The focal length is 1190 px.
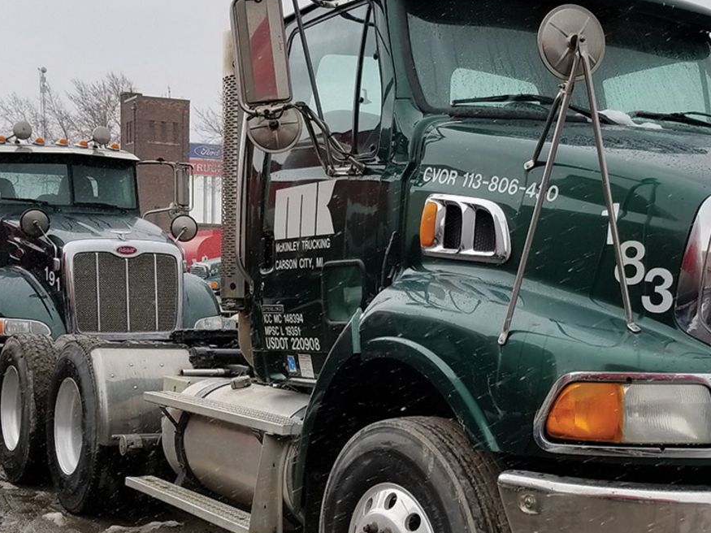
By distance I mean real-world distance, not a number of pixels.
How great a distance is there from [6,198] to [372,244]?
8283 millimetres

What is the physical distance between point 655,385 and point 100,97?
67.8 meters

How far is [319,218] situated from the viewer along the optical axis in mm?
5093

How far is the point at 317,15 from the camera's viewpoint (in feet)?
17.2

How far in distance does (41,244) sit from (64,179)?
4.04 ft

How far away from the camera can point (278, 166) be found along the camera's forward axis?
5512 millimetres

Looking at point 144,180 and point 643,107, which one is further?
point 144,180

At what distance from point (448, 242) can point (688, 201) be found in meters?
1.01

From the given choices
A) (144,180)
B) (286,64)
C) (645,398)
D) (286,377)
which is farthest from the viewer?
(144,180)

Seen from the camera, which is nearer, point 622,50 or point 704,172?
point 704,172

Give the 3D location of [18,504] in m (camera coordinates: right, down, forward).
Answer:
(-2.17, 1.54, 7.68)

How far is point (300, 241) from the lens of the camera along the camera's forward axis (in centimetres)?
526

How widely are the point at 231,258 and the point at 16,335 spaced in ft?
11.6

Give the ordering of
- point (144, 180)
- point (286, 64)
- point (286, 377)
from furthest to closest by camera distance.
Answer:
point (144, 180)
point (286, 377)
point (286, 64)

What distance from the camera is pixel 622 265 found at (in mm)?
3531

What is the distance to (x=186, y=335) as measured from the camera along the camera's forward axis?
730cm

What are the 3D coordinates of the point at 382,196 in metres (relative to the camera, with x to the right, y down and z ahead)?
(0.11, -0.27, 4.64)

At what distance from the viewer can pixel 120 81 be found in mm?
68988

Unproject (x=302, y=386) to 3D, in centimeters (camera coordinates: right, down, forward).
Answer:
(-24, 54, 535)

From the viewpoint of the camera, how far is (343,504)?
4178 millimetres

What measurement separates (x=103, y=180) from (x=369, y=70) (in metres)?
8.09

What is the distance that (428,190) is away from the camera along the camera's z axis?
4.41 meters

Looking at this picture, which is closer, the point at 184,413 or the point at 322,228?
the point at 322,228
